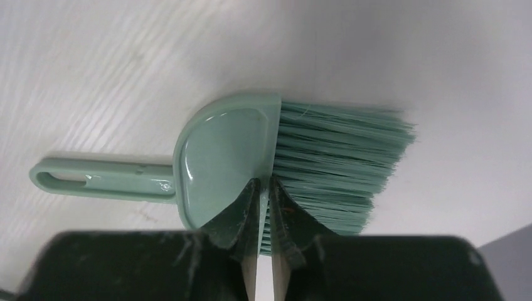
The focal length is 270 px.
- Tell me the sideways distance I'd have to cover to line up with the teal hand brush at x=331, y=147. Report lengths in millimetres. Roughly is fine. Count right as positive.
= 36
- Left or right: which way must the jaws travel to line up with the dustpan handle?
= left
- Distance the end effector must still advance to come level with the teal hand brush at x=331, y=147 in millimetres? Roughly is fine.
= 12
